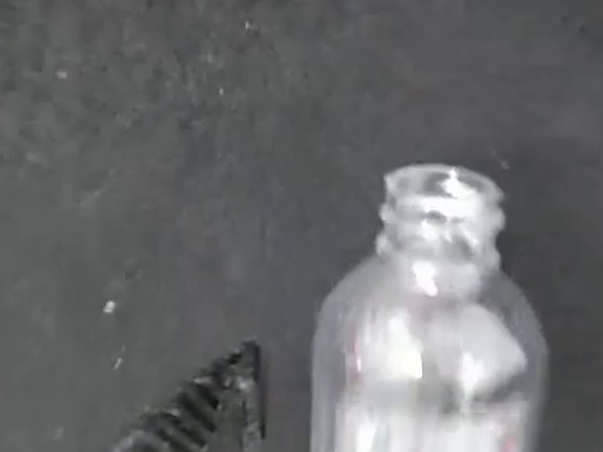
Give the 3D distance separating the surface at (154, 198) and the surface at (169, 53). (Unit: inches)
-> 1.1 in.
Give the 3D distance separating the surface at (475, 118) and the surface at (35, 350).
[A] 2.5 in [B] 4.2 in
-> B
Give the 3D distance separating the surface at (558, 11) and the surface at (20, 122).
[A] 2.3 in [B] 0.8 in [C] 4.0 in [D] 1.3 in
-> C
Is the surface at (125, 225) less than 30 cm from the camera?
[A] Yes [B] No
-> A
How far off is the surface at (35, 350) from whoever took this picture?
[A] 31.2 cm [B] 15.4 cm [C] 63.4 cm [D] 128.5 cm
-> B
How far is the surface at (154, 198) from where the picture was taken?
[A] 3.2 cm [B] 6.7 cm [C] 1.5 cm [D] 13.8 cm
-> D
